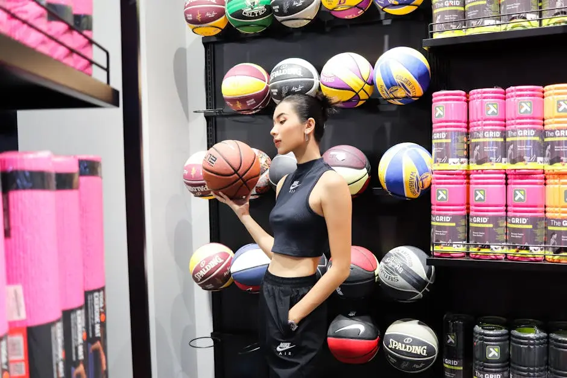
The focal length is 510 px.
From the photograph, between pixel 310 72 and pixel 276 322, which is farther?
pixel 310 72

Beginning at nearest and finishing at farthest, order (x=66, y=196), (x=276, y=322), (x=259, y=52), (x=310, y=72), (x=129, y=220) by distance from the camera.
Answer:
(x=66, y=196)
(x=129, y=220)
(x=276, y=322)
(x=310, y=72)
(x=259, y=52)

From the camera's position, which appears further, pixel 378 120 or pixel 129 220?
pixel 378 120

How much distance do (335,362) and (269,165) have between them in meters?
1.39

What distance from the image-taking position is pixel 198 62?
11.9 ft

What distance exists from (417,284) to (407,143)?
30.3 inches

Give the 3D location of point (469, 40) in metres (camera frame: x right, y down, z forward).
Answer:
(0.93, -0.74, 2.52)

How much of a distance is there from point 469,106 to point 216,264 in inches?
66.1

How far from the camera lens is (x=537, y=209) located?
2.40 meters

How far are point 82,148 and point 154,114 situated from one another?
510 millimetres

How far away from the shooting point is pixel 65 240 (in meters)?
0.64

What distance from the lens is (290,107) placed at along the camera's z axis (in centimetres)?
227

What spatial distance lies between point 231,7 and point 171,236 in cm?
151

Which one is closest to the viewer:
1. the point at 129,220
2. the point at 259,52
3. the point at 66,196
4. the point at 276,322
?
the point at 66,196

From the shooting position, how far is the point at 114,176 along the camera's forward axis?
2922 mm

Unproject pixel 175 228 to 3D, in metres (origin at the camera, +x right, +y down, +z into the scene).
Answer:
(-0.73, 0.26, 3.41)

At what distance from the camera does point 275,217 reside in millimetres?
2268

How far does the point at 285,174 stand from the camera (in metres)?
2.95

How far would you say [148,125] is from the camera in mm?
3068

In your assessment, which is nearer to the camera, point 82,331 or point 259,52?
point 82,331

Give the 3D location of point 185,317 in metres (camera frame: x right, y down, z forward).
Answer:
(-0.69, 0.90, 3.54)

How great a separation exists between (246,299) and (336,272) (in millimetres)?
1609

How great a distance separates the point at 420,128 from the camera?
3133 millimetres
